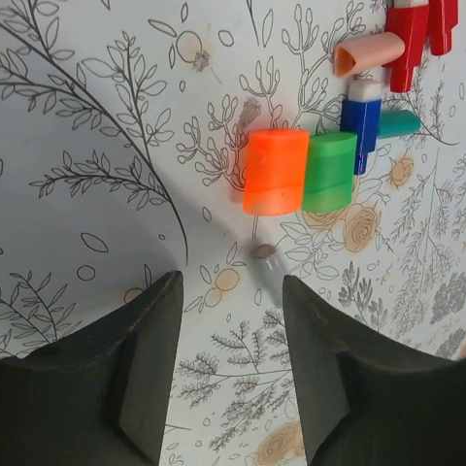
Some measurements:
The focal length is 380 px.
What's the depth of the green highlighter at pixel [330, 170] in this frame?
Answer:
15.6 cm.
Does the green highlighter at pixel [330, 170] appear on the left or right relative to the tool tip?
Answer:
Right.
